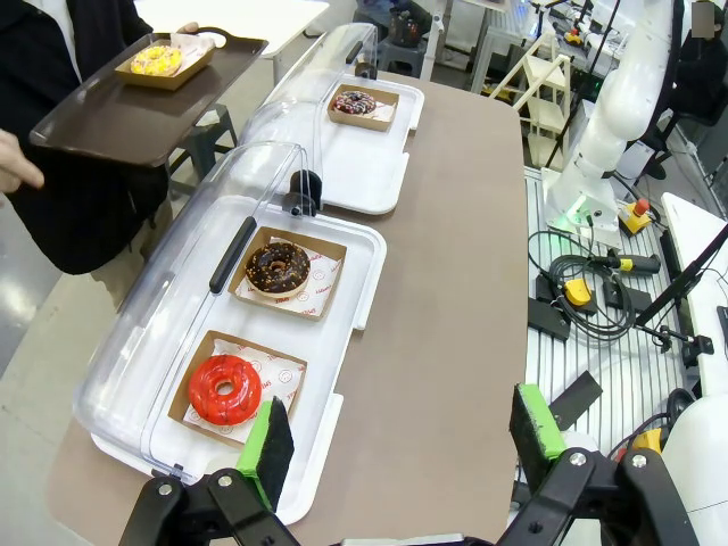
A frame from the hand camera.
As far as I can tell, point <357, 233> is 65.0 centimetres from the camera.
Along the camera's viewing axis, point <567, 17> is 205.6 centimetres out.
Measured from the camera, point <141, 471> is 41.3 centimetres away.
As the crow flies, point <556, 158> to point <357, 233> is 197.9 centimetres.
